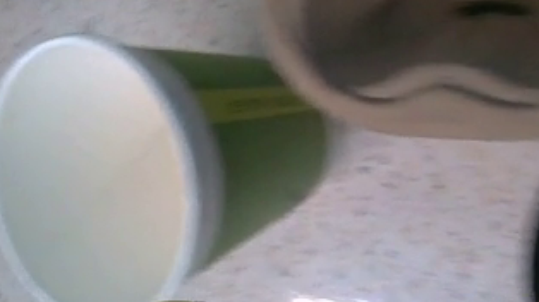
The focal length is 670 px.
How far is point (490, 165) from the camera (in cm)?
25.4
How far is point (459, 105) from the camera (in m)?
0.157
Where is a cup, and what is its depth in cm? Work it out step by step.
Pixel: (138, 162)
Edge pixels: (56, 40), (215, 257)
Apparent size = √((215 - 56)² + (257 - 40)²) = 269 px
Real size ≈ 8.0 cm
Depth = focal length · real size / apparent size = 670 · 8.0 / 269 = 19.9 cm
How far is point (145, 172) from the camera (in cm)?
20.1
